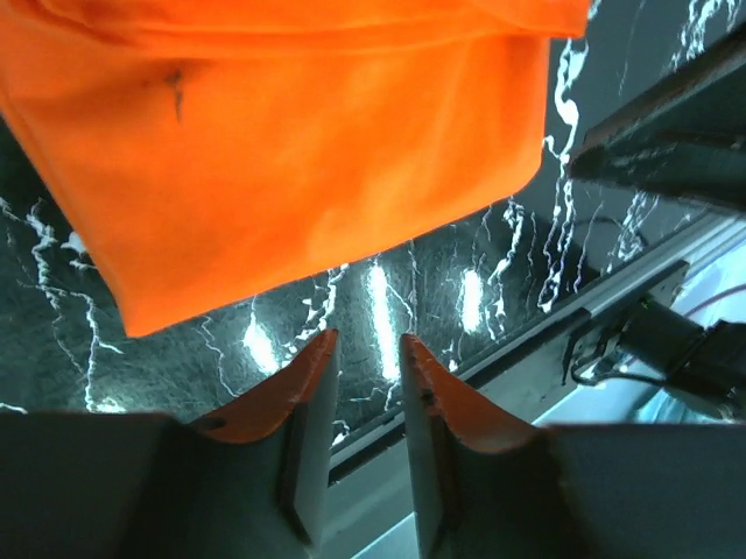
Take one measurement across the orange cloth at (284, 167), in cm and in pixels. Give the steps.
True size ≈ 21.6 cm
Edge pixels: (36, 167), (537, 167)
Apparent size = 537 - 36 = 501 px
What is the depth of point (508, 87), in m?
0.208
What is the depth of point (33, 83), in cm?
12.5
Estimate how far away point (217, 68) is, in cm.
13.8
